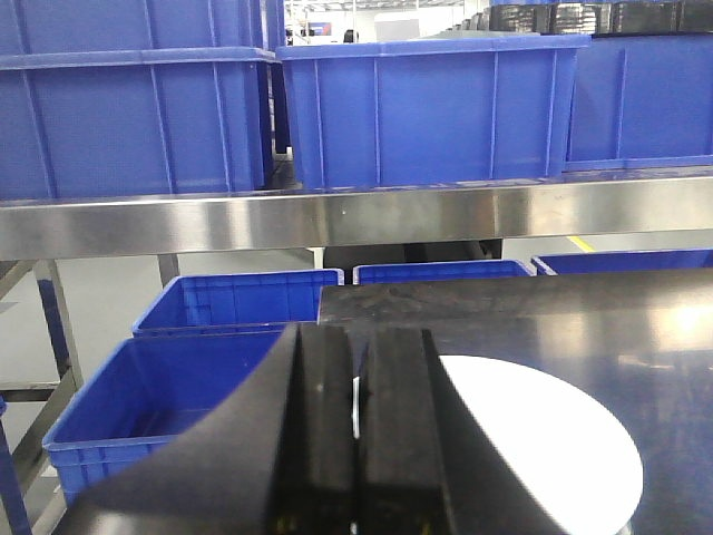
The estimated depth of the spot at pixel x=138, y=330 from the camera is 118.7 centimetres.
The distance separating the spot at pixel x=237, y=223 and the spot at pixel x=469, y=295 is roughly 26.4 centimetres.
The 3D distance between the spot at pixel x=506, y=106 and the spot at pixel x=116, y=123 comes to 44.8 centimetres.
From the lens, the spot at pixel x=116, y=123 is about 62.7 centimetres away.
The depth of the spot at pixel x=469, y=295 is 57.9 centimetres.
The distance from the spot at pixel x=125, y=84 to the spot at pixel x=138, y=330 is 70.9 centimetres.
The spot at pixel x=506, y=106 has a depth from the camera of 63.8 centimetres.
Measured from the camera, the spot at pixel x=237, y=223 is 60.9 centimetres away.
